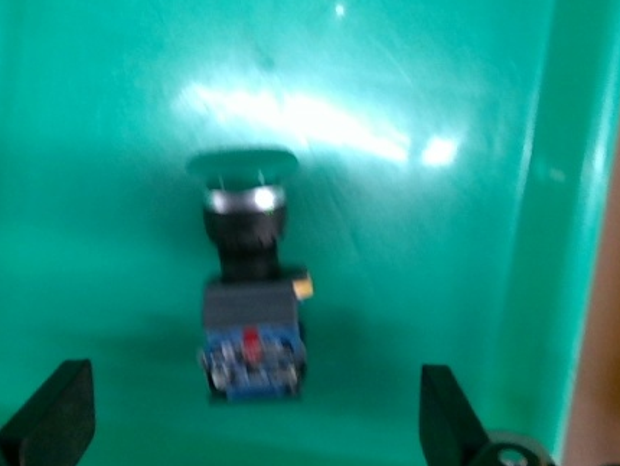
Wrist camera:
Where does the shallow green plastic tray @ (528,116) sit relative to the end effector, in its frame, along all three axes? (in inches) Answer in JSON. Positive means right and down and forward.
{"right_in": 4.0, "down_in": -3.0, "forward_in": 2.4}
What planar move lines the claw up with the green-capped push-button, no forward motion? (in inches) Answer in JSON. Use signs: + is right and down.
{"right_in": -0.2, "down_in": -0.7}
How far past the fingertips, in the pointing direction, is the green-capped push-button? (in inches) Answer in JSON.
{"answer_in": 1.2}
